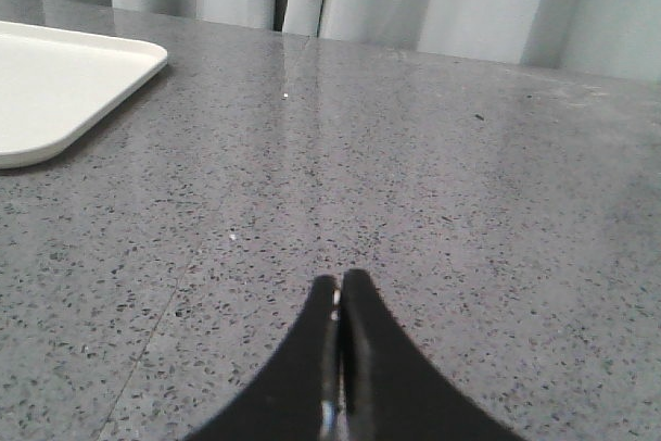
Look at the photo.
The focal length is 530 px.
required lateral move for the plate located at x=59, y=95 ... left
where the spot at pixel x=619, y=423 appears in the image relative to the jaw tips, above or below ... below
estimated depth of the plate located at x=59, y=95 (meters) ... 0.376
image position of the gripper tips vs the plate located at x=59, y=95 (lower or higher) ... lower
